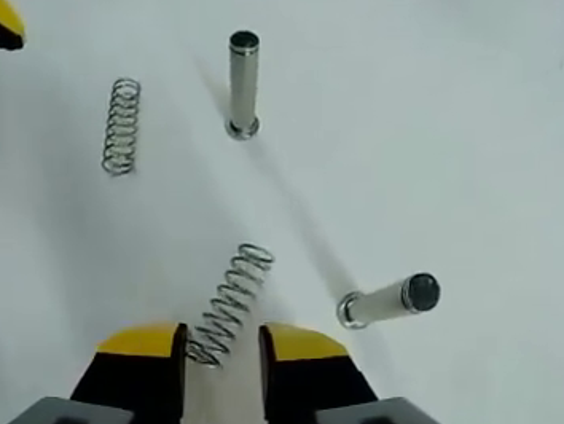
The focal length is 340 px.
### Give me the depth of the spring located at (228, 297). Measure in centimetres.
13.5 centimetres

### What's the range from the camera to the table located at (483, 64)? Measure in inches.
9.6 inches

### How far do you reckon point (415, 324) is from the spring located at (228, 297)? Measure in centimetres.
8.5 centimetres

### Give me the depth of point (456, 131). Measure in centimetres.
19.7 centimetres

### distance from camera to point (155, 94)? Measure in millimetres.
175 millimetres

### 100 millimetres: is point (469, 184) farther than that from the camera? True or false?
true

